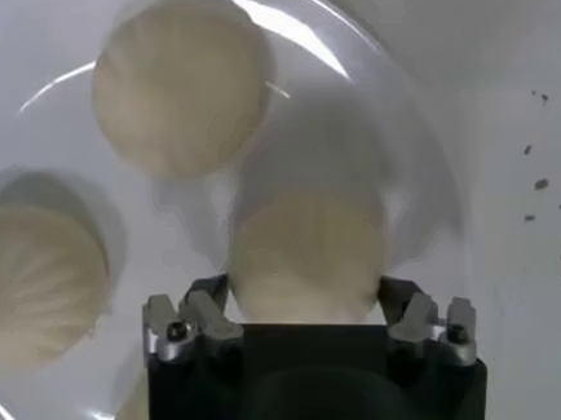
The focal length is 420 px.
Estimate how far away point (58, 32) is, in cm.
20.7
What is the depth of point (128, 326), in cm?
23.5
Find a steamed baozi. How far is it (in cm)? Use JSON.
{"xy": [17, 270], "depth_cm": 19.5}
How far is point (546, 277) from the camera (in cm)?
24.9
